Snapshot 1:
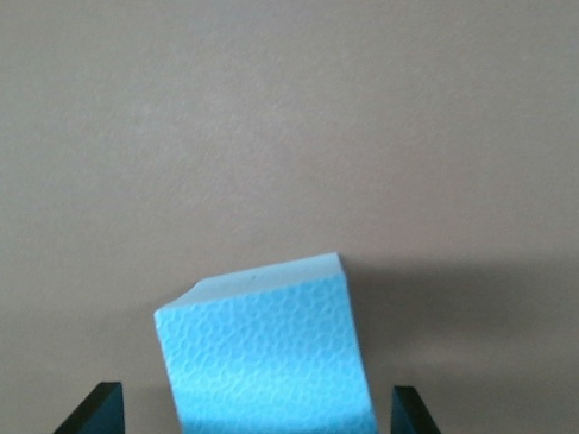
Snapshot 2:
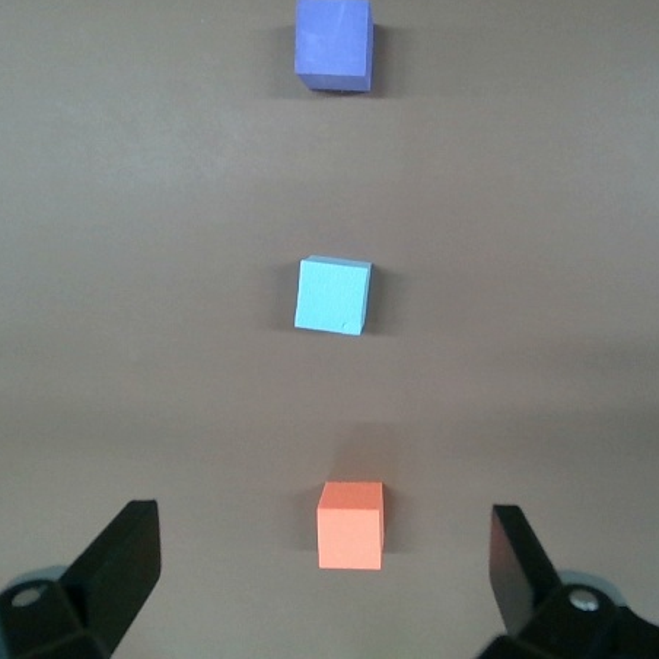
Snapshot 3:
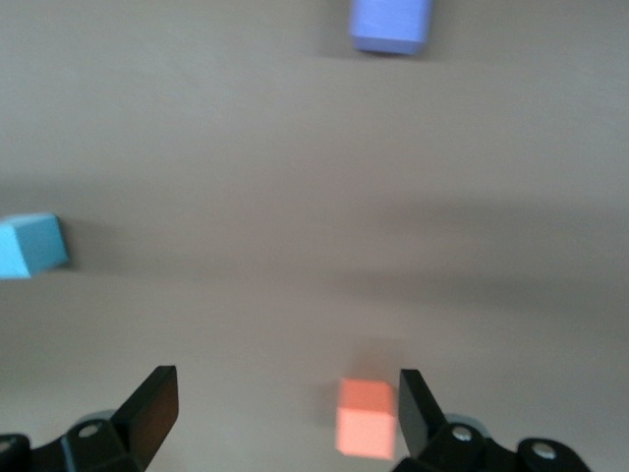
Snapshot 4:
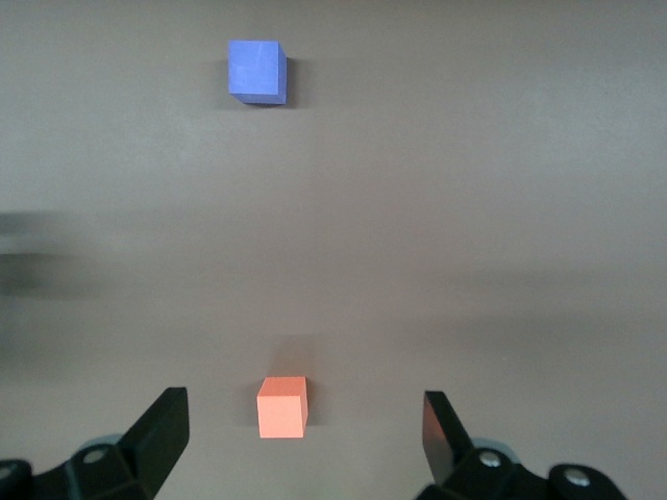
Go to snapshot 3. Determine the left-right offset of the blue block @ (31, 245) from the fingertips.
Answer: left 31.4 centimeters
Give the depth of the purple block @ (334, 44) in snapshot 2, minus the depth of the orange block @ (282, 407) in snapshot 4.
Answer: -8.5 centimeters
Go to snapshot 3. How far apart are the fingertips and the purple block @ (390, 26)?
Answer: roughly 29.6 centimeters
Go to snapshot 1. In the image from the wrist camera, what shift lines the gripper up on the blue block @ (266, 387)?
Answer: right 0.3 centimeters, then up 1.6 centimeters
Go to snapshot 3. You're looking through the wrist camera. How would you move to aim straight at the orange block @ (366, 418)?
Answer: right 7.0 centimeters, then down 18.0 centimeters
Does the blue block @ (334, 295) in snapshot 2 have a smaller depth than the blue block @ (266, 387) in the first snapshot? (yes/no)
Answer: no
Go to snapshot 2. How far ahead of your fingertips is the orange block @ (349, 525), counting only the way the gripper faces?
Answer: roughly 35.0 centimeters
